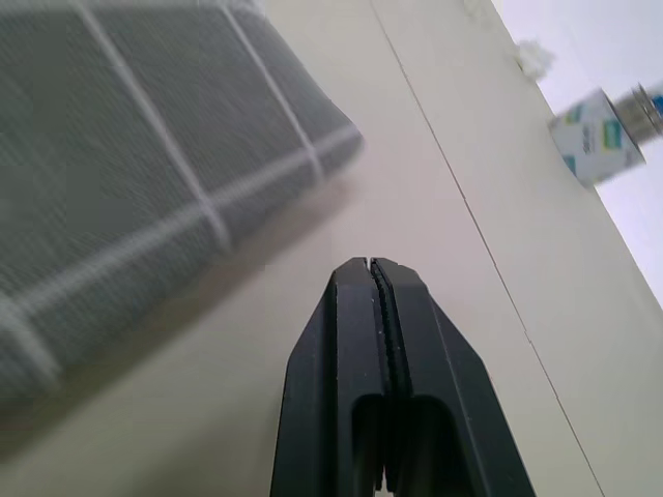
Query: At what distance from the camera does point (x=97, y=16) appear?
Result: 84 mm
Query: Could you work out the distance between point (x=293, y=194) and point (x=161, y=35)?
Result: 48 mm
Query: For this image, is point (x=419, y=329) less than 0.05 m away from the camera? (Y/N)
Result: N
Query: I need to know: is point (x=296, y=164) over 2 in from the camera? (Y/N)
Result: Y
